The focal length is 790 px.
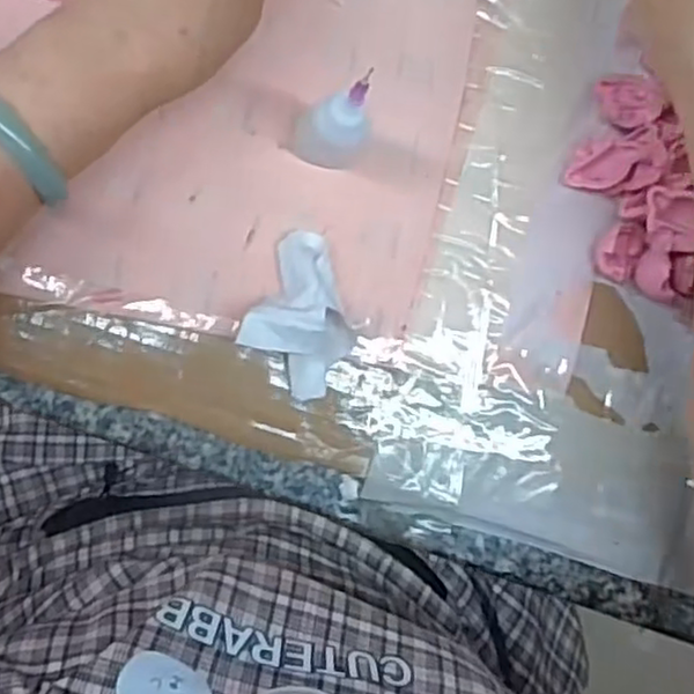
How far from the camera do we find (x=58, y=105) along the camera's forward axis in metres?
0.297

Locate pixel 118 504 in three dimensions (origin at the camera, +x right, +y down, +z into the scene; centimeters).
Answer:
(-12.7, 8.7, 43.6)

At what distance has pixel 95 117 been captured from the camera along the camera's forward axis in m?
0.310

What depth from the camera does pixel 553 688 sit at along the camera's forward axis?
19.70 inches

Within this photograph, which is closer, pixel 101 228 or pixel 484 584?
pixel 101 228

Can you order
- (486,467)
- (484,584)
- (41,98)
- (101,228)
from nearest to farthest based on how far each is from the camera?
(41,98) < (101,228) < (486,467) < (484,584)

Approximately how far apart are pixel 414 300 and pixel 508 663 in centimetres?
23.1

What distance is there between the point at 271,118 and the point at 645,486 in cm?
27.1

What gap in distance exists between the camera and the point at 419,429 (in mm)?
402

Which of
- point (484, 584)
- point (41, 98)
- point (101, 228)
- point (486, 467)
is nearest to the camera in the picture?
point (41, 98)

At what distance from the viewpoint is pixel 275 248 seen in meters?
0.386

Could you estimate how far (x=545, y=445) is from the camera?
415mm

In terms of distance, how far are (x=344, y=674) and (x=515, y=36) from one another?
0.318 metres

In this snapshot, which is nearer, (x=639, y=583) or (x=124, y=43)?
(x=124, y=43)

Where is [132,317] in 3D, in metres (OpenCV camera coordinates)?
(-0.104, -0.014, 0.375)

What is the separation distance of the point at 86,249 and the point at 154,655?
0.622 ft

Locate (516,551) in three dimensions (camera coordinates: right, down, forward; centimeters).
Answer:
(8.7, 10.6, 42.2)

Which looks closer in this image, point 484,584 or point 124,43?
point 124,43

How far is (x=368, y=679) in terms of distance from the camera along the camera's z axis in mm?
300

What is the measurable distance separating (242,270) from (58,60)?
5.14 inches

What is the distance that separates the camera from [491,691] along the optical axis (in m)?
0.312

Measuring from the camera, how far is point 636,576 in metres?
0.427

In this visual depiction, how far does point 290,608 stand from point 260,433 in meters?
0.103
